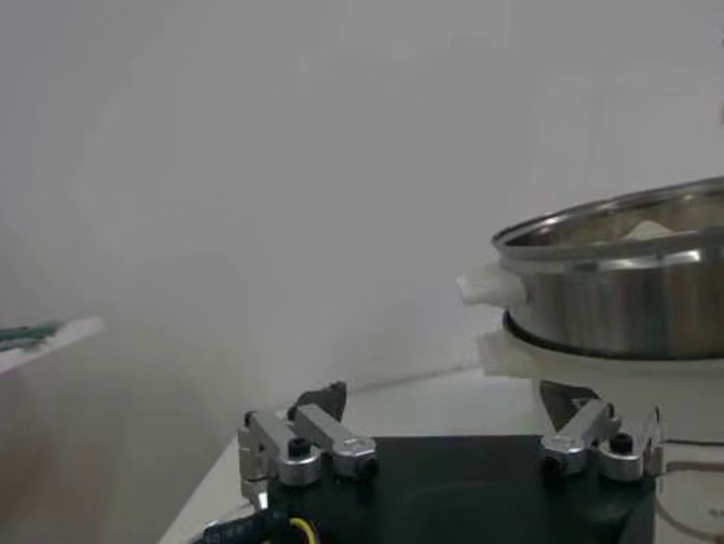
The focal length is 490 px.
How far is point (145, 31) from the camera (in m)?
0.656
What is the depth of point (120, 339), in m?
0.733
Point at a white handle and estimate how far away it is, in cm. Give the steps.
Position in the image: (492, 286)
Endpoints: (463, 298), (518, 278)
Size in the image = sqrt((518 - 463)^2 + (298 - 278)^2) = 59 px
True size: about 4.3 cm
Distance from the camera = focal length * true size / size in the image = 490 * 4.3 / 59 = 35.7 cm
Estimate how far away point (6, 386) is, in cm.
74.4
